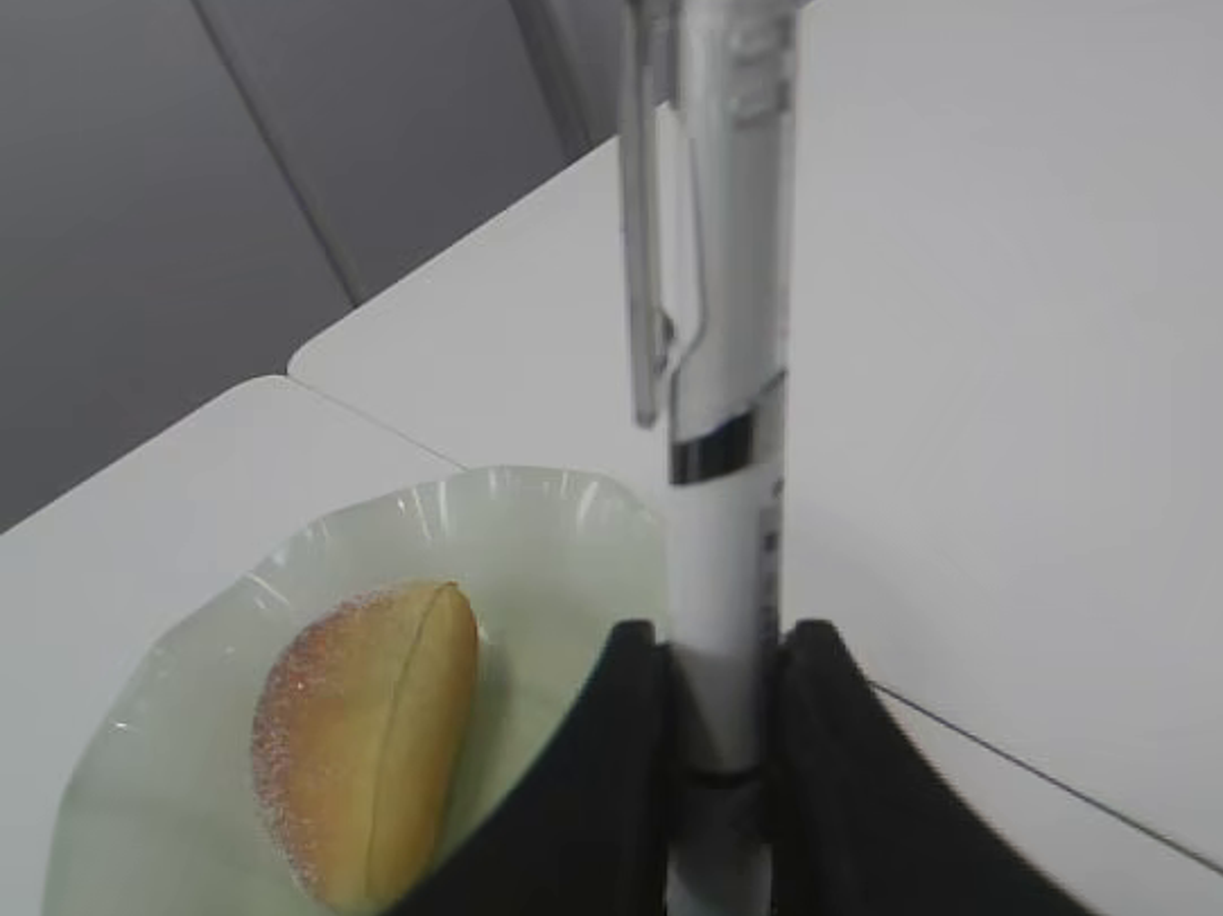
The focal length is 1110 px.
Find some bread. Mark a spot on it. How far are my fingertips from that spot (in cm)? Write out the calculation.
Where the fingertips would meet: pixel (716, 653), depth ≈ 12.1 cm
Bread: pixel (365, 702), depth ≈ 35.7 cm
Forward = object depth - fingertip depth = 35.7 - 12.1 = 23.6 cm
Right of the fingertips ≈ -11.5 cm
Down from the fingertips ≈ 6.5 cm
Total distance = √(forward² + right² + down²) = √(23.6² + (-11.5)² + 6.5²) = 27.0 cm
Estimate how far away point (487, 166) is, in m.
1.299
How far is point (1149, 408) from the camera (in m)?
0.458
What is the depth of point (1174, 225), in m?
0.560
